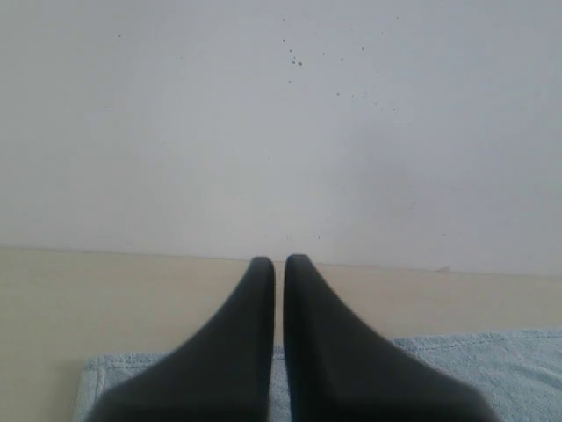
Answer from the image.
Query: How much farther from the viewer is the spot at 173,281 than the towel at 492,369?
1: 125 millimeters
2: 205 millimeters
3: 337 millimeters
Result: 1
Query: Depth to the spot at 354,190, please.
1: 679 millimeters
2: 5863 millimeters
3: 2857 millimeters
4: 1393 millimeters
Result: 1
Query: I'd like the distance from the camera to the spot at 188,301.
1: 284 millimeters
2: 567 millimeters
Result: 2
Query: Pick the nearer of the spot at 119,29 and the spot at 421,150.
1: the spot at 421,150
2: the spot at 119,29
Result: 2
Query: How far back from the lens is the spot at 377,29?
1: 1005 millimeters
2: 1698 millimeters
3: 2867 millimeters
4: 595 millimeters
Result: 4
Query: What distance is the spot at 124,95 from the camera at?
1: 1133 millimeters
2: 600 millimeters
3: 317 millimeters
4: 168 millimeters
Result: 2
